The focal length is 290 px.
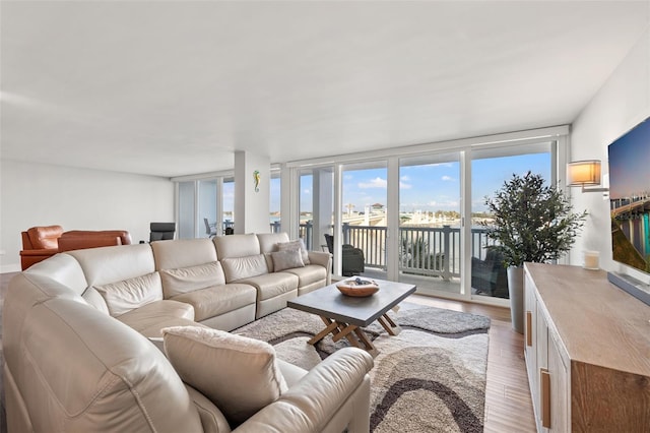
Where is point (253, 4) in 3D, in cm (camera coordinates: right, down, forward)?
(-38, -113, 155)

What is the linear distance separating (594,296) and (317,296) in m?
1.97

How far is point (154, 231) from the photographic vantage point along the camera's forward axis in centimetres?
622

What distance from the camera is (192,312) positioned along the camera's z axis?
2453 millimetres

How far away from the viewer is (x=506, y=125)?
140 inches

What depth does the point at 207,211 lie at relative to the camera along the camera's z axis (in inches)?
310

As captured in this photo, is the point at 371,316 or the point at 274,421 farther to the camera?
the point at 371,316

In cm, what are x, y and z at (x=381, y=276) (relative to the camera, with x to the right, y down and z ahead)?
(104, 112, 538)

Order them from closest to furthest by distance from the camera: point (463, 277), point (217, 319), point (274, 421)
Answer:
point (274, 421) → point (217, 319) → point (463, 277)

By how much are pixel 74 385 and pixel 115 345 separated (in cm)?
9

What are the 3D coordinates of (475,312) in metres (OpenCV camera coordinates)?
(1.89, 1.20, 3.64)

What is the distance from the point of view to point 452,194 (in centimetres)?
438

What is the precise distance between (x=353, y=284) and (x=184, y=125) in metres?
2.86

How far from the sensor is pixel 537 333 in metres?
1.68

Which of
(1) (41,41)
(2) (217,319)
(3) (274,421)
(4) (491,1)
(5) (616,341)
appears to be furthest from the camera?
(2) (217,319)

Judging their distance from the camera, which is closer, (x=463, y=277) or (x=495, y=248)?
(x=495, y=248)

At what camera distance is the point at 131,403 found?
562mm

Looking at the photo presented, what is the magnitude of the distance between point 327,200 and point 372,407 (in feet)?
13.8

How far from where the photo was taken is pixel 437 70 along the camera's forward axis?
2223mm

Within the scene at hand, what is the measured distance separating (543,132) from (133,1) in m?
4.25

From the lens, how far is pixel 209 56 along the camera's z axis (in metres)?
2.06

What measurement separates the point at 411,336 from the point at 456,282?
2012 millimetres

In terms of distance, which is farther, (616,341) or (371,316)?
(371,316)
